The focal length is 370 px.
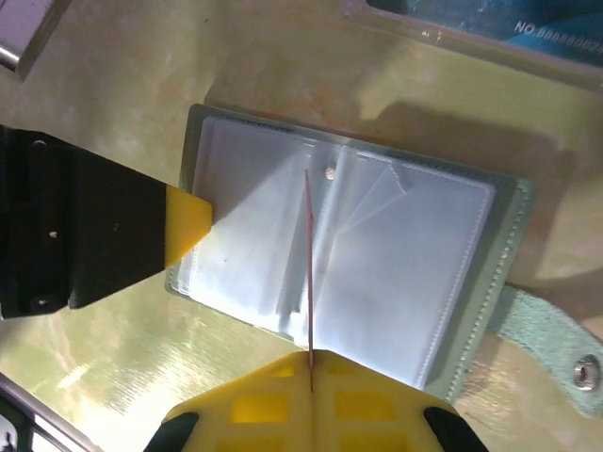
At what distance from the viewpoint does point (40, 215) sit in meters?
0.125

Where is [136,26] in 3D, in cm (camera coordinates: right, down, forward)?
(-9.0, -10.7, 19.4)

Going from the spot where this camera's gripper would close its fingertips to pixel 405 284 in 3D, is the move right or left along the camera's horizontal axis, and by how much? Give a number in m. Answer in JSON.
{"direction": "right", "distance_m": 0.041}

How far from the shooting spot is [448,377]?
6.37 inches

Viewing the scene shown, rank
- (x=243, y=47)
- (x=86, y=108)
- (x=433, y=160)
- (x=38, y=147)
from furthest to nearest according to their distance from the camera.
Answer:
(x=86, y=108) → (x=243, y=47) → (x=433, y=160) → (x=38, y=147)

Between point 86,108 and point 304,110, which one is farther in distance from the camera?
point 86,108

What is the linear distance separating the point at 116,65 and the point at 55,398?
0.253 metres

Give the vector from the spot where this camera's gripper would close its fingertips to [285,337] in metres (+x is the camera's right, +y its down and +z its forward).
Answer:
(-0.011, 0.019, 0.090)

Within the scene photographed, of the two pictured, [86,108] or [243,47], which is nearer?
[243,47]

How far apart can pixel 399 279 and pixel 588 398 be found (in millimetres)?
84

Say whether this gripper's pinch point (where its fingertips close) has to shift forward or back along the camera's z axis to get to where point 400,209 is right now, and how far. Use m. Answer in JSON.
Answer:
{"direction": "forward", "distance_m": 0.057}

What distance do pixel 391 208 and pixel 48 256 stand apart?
0.429 feet

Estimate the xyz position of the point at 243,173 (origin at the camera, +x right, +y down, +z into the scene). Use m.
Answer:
(-0.028, -0.025, 0.173)

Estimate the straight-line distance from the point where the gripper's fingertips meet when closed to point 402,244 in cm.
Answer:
7.7

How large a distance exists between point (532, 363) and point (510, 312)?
0.076ft

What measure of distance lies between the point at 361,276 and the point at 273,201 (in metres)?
0.052

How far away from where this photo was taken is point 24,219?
0.401ft

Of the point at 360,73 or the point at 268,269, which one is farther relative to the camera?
the point at 268,269

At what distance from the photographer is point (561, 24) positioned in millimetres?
116

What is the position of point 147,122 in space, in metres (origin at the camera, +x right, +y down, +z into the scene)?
(-0.087, -0.057, 0.202)

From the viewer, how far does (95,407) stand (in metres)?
0.264

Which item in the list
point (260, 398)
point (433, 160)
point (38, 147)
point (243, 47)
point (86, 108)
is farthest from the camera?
point (86, 108)

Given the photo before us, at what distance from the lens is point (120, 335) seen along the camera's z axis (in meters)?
0.240

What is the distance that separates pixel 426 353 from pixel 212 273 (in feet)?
0.360

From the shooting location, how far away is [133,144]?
0.208 meters

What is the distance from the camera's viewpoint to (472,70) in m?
0.139

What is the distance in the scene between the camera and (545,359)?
0.475 ft
